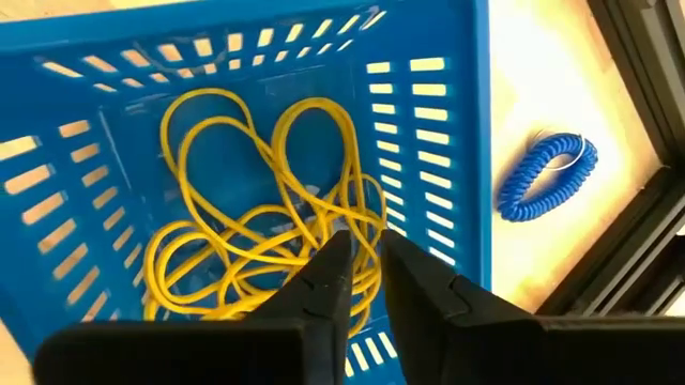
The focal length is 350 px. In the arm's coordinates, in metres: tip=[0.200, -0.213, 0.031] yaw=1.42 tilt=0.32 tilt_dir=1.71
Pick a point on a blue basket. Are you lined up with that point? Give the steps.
Blue basket: pixel (389, 57)
Spot straight below the gripper: (341, 213)
Gap right in the image ≈ 0.010 m
Gap up in the image ≈ 0.058 m
Image right, in the arm's axes = (cos(yaw), sin(yaw)) = (cos(1.42), sin(1.42)) = (0.150, 0.989)
Image up, in the arm's axes = (-sin(yaw), cos(yaw)) = (-0.989, 0.150)
Move = gap right * image right + gap up * image up = 0.010 * (0.150, 0.989) + 0.058 * (-0.989, 0.150) = (-0.056, 0.019) m
New position = tip + move = (0.200, -0.213) + (-0.056, 0.019) = (0.144, -0.194) m
Length of the move = sqrt((-0.056)^2 + 0.019^2) = 0.059 m
Lined up (within 0.02 m)? 0.059 >= 0.02, so no
